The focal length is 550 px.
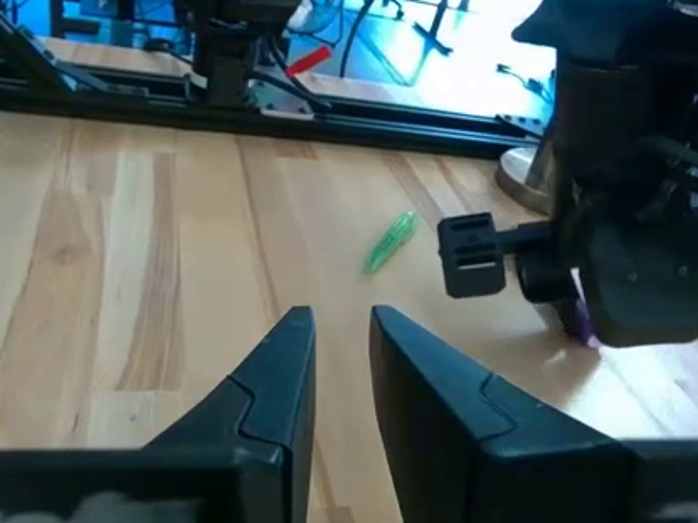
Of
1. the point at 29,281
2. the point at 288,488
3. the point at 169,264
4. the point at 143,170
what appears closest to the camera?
the point at 288,488

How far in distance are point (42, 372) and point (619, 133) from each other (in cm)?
28.1

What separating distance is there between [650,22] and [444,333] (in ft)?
0.643

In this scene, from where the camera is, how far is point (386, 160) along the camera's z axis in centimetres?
52.2

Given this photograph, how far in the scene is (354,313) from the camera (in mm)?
340

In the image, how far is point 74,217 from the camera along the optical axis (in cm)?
33.8

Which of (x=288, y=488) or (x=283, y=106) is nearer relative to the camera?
(x=288, y=488)

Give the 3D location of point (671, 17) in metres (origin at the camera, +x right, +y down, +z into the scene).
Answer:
(0.123, -0.093, 0.216)

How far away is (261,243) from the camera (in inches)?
14.59

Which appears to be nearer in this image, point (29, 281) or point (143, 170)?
point (29, 281)

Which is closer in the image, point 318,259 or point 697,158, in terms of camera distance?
point 697,158

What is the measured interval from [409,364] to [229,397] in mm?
29

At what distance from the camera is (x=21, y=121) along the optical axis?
0.408 m

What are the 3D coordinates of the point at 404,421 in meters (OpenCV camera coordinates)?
(0.008, 0.025, 0.088)

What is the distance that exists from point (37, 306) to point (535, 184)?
0.422 metres

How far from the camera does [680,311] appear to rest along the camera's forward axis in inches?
10.21

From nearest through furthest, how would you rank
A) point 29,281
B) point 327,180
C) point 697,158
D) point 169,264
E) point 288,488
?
point 288,488 → point 697,158 → point 29,281 → point 169,264 → point 327,180

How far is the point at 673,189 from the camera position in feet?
0.814

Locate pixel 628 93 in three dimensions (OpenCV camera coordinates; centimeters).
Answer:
(11.5, -7.0, 23.4)

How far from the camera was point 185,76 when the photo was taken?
0.489 meters

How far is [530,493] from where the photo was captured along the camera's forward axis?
0.053 metres

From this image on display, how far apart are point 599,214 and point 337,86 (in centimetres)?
40.5

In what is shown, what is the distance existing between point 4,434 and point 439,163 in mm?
434
